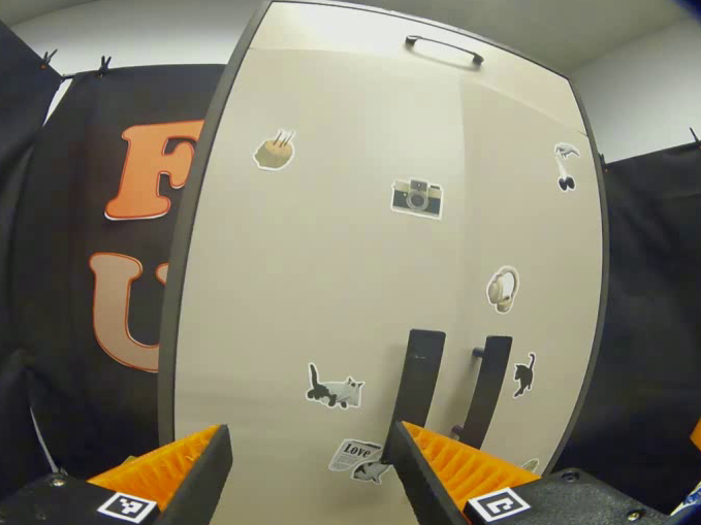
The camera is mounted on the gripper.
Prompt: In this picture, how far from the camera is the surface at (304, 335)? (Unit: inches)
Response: 12.3 inches

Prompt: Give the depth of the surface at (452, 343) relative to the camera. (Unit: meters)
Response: 0.342 meters

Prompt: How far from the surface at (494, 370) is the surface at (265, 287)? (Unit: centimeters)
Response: 25.2 centimeters

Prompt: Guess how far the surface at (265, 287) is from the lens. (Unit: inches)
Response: 12.2 inches

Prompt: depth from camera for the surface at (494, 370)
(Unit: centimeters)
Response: 30.1 centimeters

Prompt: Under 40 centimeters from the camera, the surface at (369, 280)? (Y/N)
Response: Y

